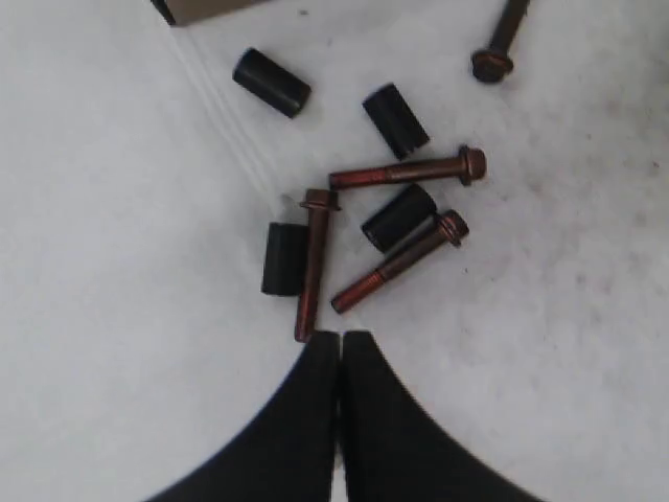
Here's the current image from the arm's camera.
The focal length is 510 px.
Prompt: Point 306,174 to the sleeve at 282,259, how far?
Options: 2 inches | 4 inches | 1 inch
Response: 2 inches

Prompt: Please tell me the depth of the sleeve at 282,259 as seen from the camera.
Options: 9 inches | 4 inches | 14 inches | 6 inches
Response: 9 inches

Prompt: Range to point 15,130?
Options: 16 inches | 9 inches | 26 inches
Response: 9 inches

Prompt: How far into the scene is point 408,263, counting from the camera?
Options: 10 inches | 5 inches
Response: 10 inches

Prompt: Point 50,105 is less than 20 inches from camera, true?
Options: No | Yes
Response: Yes

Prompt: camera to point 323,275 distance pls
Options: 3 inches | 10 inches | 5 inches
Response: 10 inches

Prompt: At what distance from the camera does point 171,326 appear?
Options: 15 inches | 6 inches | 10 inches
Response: 10 inches

